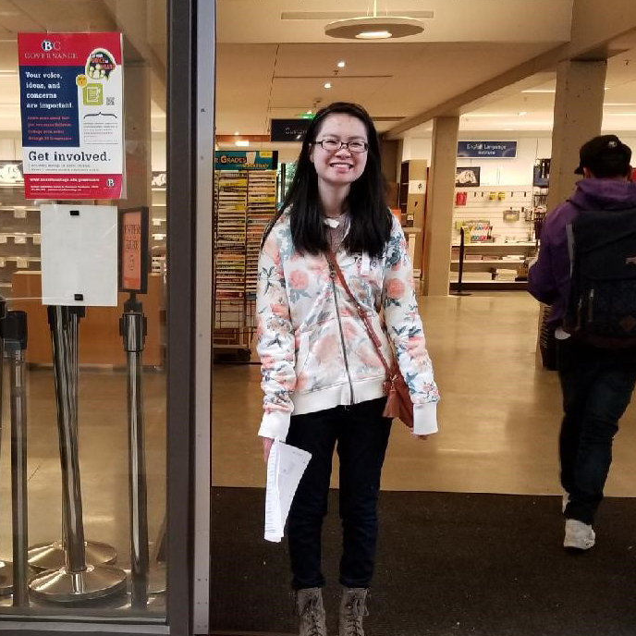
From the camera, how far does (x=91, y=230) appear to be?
2019 mm

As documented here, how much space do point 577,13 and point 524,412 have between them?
3.52 meters

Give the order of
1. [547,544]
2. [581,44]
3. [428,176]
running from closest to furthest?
[547,544] < [581,44] < [428,176]

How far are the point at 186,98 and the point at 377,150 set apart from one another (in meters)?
0.53

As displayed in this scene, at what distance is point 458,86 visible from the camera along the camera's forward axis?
30.4 feet

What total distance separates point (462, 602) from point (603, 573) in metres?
0.62

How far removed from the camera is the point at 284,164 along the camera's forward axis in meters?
7.08

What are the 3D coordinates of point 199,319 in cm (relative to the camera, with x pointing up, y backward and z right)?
(0, -203, -34)

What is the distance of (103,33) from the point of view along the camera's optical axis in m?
1.93

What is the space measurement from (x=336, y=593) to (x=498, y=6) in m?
5.41

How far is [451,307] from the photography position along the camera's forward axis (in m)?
10.6

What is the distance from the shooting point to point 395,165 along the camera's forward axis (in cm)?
1651

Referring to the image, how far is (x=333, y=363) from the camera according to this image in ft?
6.33

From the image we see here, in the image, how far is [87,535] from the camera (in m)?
2.29

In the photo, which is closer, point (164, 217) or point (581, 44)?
point (164, 217)

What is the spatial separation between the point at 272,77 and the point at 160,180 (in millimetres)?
7202

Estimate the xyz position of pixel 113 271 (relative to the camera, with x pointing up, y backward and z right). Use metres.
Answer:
(0.13, -2.05, -0.59)

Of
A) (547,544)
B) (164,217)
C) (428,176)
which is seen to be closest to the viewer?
(164,217)

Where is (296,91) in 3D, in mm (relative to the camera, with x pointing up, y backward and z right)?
(3203, -10093, -308)

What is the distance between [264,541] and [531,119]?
12.5 metres

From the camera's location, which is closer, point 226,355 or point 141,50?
point 141,50

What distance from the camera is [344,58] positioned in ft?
24.4
